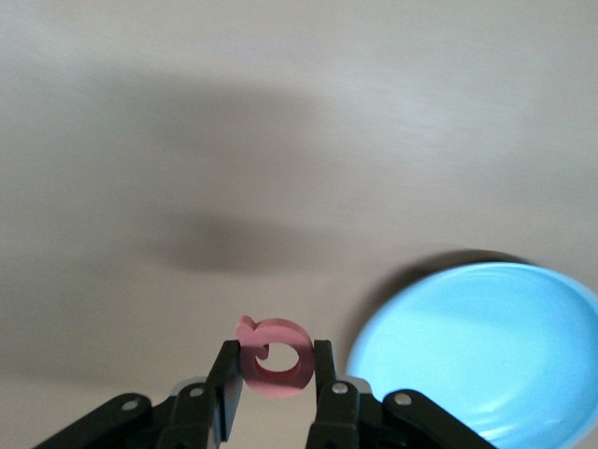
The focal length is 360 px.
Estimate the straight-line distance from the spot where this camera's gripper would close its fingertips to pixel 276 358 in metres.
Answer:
0.143

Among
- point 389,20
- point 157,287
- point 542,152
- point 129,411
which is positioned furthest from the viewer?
point 157,287

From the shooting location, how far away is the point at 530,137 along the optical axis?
0.240 meters

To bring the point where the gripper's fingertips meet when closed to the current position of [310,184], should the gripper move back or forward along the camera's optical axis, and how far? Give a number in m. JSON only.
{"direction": "forward", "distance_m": 0.090}

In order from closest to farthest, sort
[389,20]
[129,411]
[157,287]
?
[129,411] < [389,20] < [157,287]

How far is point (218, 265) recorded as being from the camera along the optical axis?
0.274 metres

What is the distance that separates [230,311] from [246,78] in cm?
17.2

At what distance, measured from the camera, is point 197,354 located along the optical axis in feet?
0.979

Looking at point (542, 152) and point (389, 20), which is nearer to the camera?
point (389, 20)

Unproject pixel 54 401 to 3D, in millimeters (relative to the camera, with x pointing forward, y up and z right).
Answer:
(317, -155, -218)

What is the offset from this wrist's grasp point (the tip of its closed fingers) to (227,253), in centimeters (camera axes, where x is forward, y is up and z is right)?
(10.7, 3.9, -4.4)

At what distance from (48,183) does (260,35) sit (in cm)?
18.3

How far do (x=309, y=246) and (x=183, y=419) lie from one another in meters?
0.177

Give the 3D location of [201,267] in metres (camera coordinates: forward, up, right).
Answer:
(0.275, -0.031, -0.076)

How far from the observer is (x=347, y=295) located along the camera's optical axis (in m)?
0.278

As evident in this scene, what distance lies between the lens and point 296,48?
0.228 meters

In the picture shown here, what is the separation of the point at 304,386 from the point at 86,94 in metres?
0.229

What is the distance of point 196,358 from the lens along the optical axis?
0.984ft

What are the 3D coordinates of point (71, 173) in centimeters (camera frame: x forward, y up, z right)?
(25.5, 3.7, -16.3)

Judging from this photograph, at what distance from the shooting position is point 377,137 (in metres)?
0.243

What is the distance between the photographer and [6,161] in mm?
253

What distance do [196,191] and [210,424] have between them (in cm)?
18.6

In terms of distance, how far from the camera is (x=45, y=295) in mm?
285

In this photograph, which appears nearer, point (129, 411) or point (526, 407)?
point (129, 411)

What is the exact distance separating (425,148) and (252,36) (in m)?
0.134

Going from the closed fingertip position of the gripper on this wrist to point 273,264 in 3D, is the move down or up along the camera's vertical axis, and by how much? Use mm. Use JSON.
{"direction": "up", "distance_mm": 31}

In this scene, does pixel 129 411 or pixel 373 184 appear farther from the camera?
pixel 373 184
